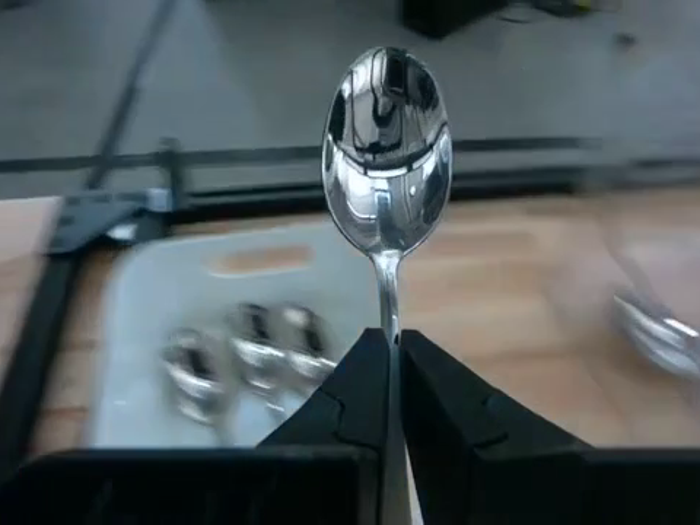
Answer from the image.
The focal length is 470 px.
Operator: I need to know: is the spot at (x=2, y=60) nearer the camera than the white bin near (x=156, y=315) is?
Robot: no
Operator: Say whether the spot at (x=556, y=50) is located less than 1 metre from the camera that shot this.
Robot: no
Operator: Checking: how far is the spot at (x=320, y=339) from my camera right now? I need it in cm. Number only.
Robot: 28.8
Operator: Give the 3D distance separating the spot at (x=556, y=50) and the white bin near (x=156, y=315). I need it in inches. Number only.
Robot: 99.6
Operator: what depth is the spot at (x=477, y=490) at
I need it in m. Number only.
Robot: 0.057
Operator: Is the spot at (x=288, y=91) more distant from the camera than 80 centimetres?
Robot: yes
